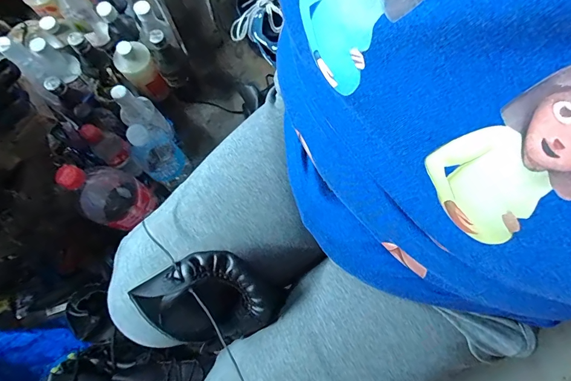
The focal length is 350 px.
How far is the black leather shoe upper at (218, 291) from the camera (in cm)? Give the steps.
Opposite edges: (128, 293), (285, 293)
Physical span: about 14.1 cm
Apparent span = 285 - 128 = 157 px
Distance from the camera = focal length * physical span / apparent span = 350 * 14.1 / 157 = 31.4 cm
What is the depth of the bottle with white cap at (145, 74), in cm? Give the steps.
Opposite edges: (117, 43), (168, 97)
Physical span: about 16.0 cm
Apparent span = sqrt((168 - 117)^2 + (97 - 43)^2) = 74 px
Distance from the camera = focal length * physical span / apparent span = 350 * 16.0 / 74 = 75.7 cm
